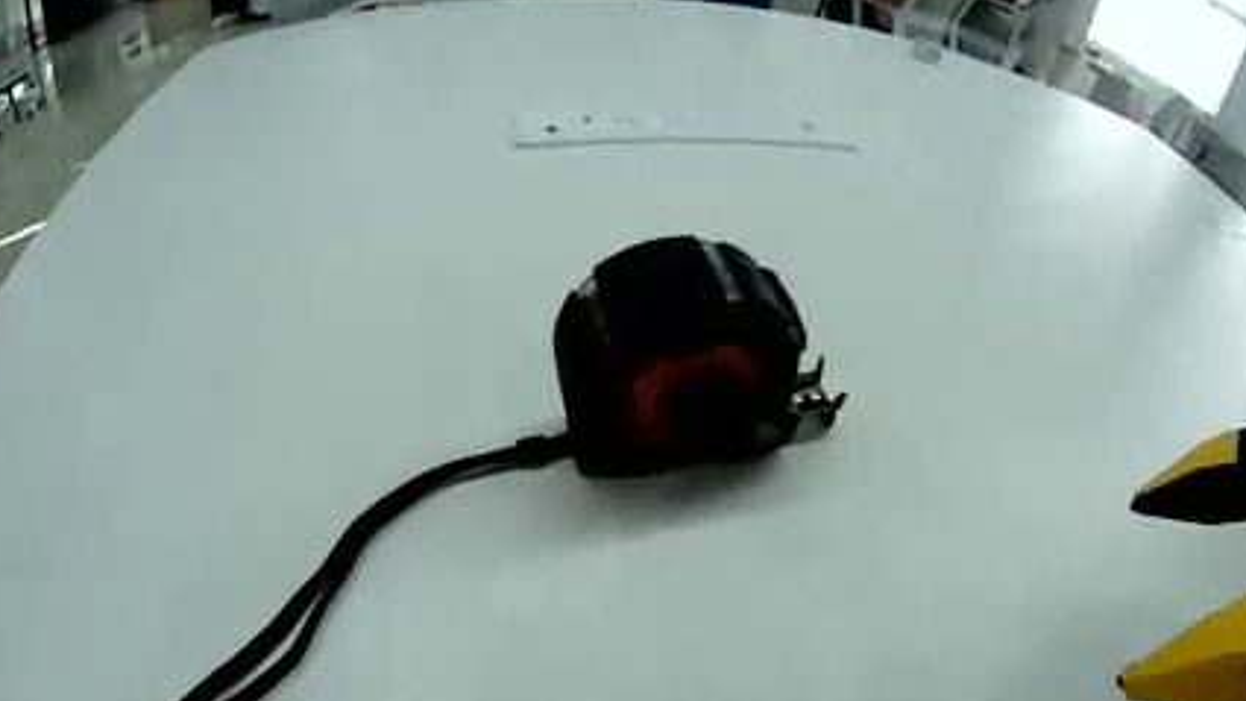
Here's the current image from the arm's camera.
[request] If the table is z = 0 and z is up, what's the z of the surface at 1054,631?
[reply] 0.000 metres.
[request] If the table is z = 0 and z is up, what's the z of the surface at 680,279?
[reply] 0.083 metres.
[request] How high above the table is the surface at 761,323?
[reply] 0.074 metres.
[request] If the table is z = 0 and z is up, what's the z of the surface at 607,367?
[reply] 0.061 metres.
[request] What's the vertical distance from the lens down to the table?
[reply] 0.197 metres.
